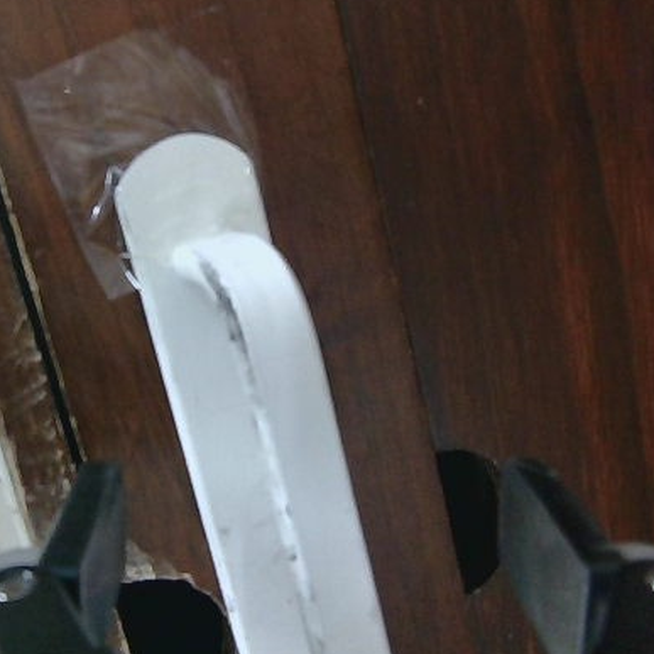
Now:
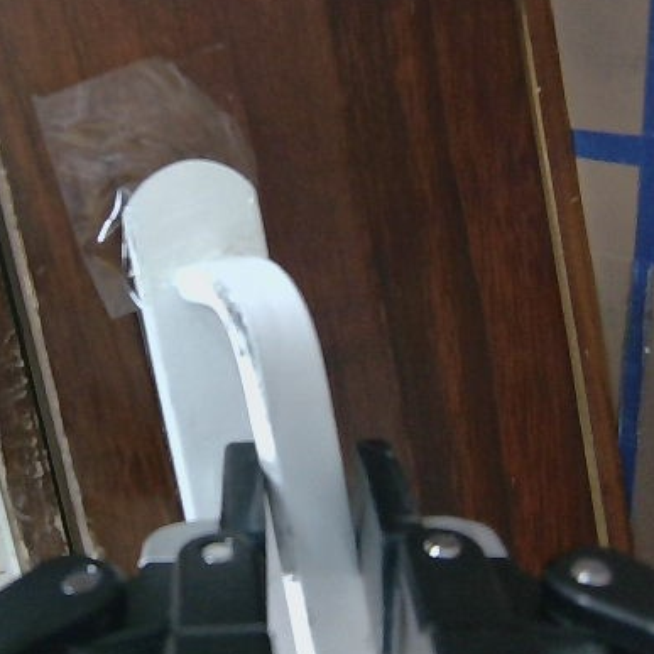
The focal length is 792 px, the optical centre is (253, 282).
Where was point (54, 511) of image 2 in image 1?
hidden
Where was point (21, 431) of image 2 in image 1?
[41, 442]
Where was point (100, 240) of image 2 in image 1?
moved
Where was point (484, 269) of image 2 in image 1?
[621, 213]
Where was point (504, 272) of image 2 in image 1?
[647, 217]
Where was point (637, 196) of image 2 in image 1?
out of view
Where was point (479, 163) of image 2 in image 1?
[615, 76]
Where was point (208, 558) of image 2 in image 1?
on the gripper
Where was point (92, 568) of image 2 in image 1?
on the gripper
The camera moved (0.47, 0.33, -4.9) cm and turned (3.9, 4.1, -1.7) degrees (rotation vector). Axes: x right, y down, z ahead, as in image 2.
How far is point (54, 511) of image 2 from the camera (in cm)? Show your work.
In image 1: hidden, so can't triangulate
Depth ≈ 20.6 cm
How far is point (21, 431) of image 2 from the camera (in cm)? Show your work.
In image 1: (41, 442)
Lens distortion: small
With the camera's turn undone = (41, 442) rotated by (-3.9, -4.1, 1.7) degrees = (-31, 496)
Shift in y = 496 − 431 = 65 px
Pixels from centre = 496 − 282 = 214 px
Depth = (focal length × move down − pixels from centre × move ahead) / shift = (792 × 0.33 − 214 × (-4.9)) / 65 = (261.36 − (-1048.6)) / 65 = 1309.96 / 65 = 20.2 cm
